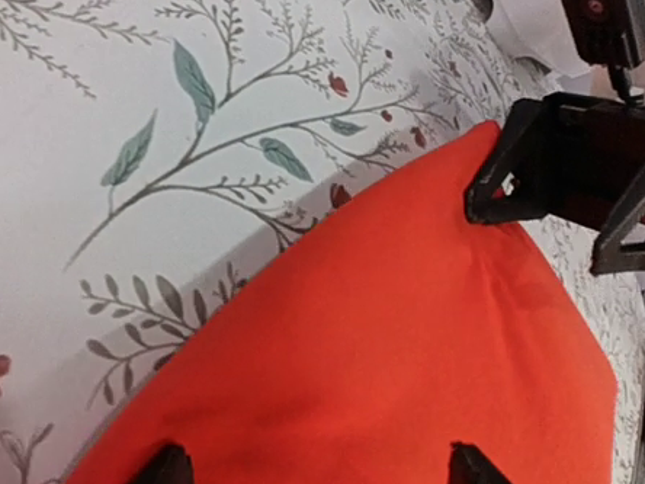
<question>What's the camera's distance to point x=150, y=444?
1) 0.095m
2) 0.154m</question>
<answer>1</answer>
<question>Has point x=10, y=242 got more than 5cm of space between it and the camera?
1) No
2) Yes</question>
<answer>2</answer>
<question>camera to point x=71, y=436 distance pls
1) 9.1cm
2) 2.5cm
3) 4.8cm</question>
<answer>1</answer>
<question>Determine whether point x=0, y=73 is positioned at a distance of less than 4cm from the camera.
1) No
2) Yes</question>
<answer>1</answer>
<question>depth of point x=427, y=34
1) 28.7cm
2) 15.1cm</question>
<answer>1</answer>
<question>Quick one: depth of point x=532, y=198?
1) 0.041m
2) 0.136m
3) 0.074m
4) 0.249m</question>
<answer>4</answer>
